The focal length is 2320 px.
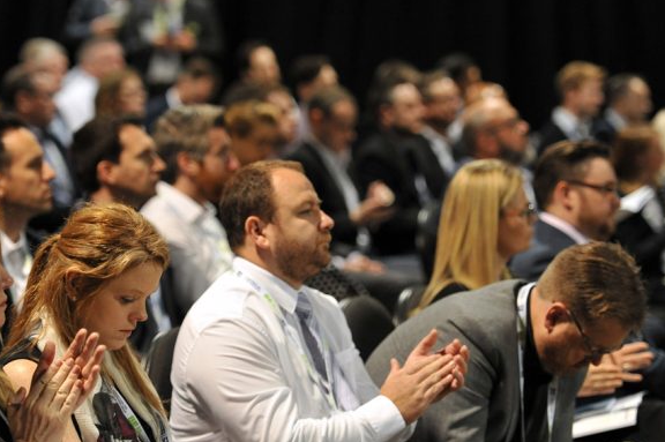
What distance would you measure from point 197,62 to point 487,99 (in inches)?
123

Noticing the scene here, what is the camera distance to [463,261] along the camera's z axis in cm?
705

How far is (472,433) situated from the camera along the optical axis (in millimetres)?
5645

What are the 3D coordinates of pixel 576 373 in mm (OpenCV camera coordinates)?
(635, 397, 6046)

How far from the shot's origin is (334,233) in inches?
459

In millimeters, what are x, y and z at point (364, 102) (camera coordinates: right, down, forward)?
(276, -1035, 20209)

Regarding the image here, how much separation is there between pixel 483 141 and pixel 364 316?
18.4 feet

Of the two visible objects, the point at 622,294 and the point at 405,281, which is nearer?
the point at 622,294

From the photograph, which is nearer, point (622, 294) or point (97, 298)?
point (97, 298)

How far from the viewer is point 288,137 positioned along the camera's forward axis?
12.6 metres

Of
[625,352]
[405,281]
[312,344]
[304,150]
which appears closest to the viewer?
[312,344]

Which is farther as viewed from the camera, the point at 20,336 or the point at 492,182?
the point at 492,182

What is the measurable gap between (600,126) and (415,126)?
2711 millimetres

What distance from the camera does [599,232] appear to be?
8.28 meters

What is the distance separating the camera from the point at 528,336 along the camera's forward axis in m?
5.88

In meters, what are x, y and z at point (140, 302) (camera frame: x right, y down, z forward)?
(-0.38, 0.16, 4.52)

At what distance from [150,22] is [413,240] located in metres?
4.55

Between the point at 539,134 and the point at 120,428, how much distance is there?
516 inches

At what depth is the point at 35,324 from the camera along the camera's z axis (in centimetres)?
449

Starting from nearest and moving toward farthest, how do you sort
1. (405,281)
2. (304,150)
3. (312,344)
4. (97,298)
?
(97,298) < (312,344) < (405,281) < (304,150)

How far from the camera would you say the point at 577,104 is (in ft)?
53.9

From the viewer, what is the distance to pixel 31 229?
821cm

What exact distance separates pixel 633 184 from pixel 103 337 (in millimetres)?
6493
